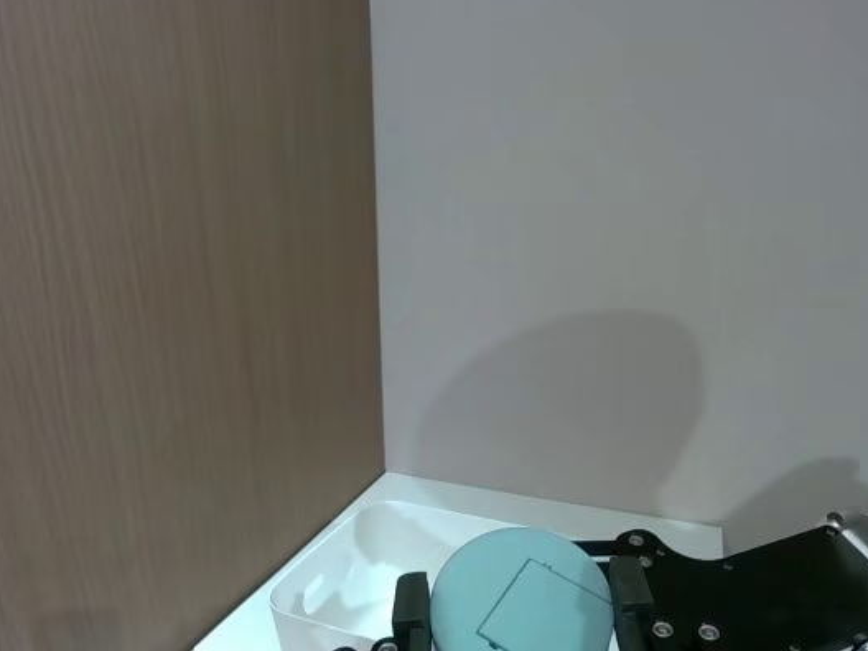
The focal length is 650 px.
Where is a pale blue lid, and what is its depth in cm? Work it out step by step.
Location: (521, 600)
Edge pixels: (432, 626), (611, 626)
Size in pixels = 611 - 432 = 179 px
Physical size ~ 4.7 cm
Distance from the camera = focal length * physical size / size in pixels = 650 * 4.7 / 179 = 17.1 cm
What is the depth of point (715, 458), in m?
0.824
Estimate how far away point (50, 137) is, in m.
0.438
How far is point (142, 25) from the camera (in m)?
0.494
